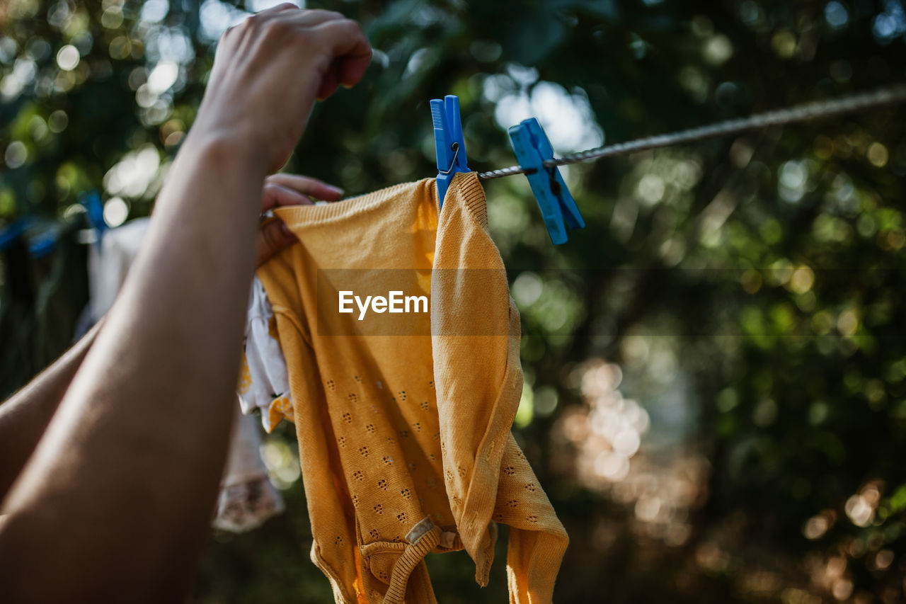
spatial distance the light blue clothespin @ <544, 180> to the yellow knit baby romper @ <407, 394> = 0.17 metres.
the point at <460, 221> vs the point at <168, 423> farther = The point at <460, 221>.
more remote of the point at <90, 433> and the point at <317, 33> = The point at <317, 33>.
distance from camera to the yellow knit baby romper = 0.49 metres.
